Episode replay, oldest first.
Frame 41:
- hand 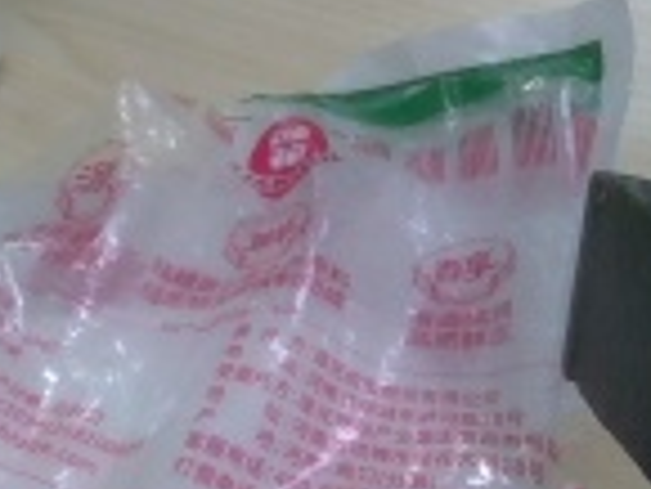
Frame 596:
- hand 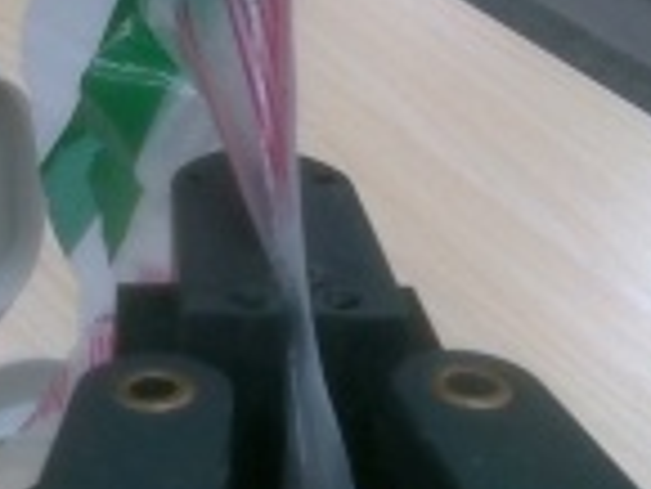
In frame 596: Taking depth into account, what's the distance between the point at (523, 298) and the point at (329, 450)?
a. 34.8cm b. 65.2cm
a
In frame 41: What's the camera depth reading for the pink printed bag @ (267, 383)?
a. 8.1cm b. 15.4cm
b
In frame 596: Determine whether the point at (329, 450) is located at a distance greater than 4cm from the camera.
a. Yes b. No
a
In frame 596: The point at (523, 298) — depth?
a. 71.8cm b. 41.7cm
b
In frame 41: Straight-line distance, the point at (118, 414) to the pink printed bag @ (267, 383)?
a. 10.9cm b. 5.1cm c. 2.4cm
c
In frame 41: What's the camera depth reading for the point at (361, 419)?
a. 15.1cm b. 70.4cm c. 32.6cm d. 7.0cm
a
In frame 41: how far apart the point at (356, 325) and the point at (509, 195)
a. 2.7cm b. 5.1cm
b
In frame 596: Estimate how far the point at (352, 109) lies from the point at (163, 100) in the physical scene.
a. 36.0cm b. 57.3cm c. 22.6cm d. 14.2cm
a
